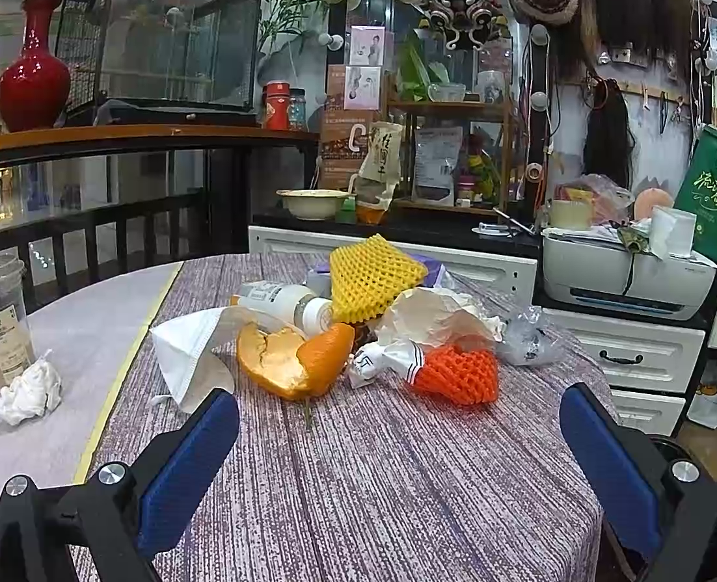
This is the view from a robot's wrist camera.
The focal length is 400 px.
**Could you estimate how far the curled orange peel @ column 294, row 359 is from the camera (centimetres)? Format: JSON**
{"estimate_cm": 33.4}

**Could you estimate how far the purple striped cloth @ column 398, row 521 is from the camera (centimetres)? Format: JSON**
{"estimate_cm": 21.1}

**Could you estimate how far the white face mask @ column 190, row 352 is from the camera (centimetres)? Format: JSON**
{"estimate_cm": 29.5}

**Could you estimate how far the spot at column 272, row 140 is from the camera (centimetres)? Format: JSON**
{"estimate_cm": 122.2}

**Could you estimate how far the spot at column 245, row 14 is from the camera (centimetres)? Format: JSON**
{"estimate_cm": 108.9}

